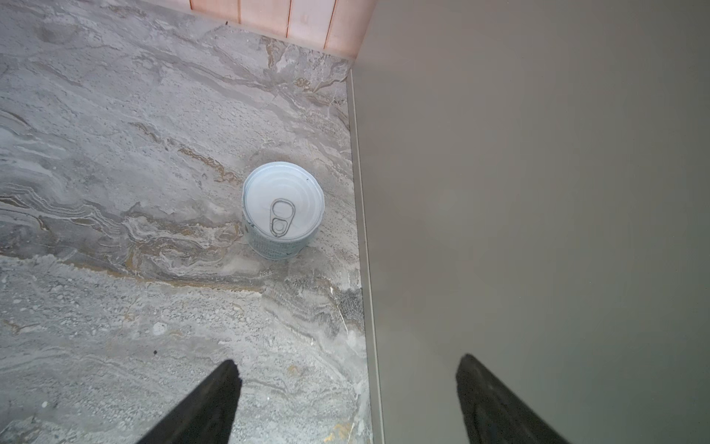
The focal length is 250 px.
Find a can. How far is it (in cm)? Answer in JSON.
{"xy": [282, 193], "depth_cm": 23.0}
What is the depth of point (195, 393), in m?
0.08
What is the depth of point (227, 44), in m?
0.34
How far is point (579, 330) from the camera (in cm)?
9.9
